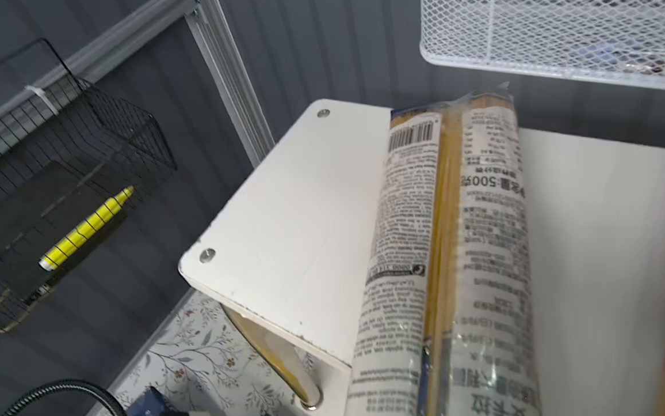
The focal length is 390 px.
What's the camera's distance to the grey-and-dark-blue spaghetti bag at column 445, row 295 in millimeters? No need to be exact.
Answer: The grey-and-dark-blue spaghetti bag at column 445, row 295 sits about 185 millimetres away.
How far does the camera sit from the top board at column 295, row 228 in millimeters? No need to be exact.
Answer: It's 274 millimetres away.
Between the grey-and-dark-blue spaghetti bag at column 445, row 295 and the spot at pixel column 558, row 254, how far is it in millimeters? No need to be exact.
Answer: approx 76 millimetres
